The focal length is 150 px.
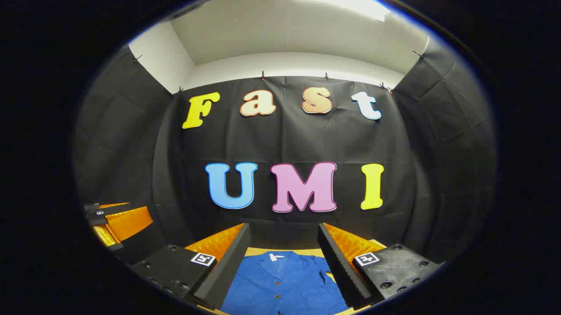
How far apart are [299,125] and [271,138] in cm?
21.4

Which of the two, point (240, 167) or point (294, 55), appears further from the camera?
point (294, 55)

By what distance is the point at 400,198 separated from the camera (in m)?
0.729

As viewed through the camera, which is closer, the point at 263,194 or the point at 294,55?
the point at 263,194

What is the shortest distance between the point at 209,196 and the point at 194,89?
1142 millimetres

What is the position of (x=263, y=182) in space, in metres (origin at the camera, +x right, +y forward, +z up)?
(-0.107, 0.860, -0.172)

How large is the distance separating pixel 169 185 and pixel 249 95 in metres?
0.979

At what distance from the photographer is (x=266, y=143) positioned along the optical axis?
3.023 ft

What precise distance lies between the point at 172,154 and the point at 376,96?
182.4cm

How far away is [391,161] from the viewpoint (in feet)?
2.664

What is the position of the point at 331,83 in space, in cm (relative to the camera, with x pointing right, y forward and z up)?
(44.8, 104.8, 74.3)

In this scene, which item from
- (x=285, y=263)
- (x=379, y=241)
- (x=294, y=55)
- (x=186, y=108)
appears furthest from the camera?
(x=294, y=55)

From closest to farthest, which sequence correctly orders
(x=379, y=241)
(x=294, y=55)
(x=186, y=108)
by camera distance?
(x=379, y=241) → (x=186, y=108) → (x=294, y=55)

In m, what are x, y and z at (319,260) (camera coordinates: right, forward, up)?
(0.214, 0.574, -0.649)

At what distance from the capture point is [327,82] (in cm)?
105.4

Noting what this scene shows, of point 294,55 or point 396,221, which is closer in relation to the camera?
point 396,221

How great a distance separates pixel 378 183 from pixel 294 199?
0.585m

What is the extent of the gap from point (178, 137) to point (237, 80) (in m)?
0.734

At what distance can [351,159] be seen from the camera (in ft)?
2.770

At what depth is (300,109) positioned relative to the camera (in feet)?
3.197

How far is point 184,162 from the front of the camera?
88.3 cm

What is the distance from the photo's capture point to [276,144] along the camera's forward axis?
0.914m

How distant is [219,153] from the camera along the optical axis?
2.891 ft
